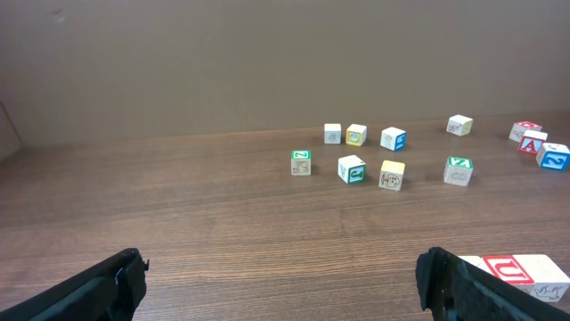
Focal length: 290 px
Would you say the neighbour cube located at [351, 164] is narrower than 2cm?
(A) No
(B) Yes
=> A
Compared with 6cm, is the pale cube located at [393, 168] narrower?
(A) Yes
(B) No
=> A
